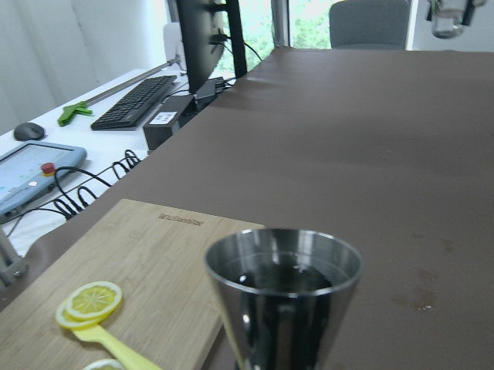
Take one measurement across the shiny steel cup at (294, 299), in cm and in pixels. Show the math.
Actual size ≈ 3.7 cm
Opposite edges: (218, 299), (350, 299)
Size in pixels = 350 - 218 = 132 px
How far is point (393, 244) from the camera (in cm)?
46.2
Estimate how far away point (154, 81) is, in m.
1.391
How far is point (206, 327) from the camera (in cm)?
36.5
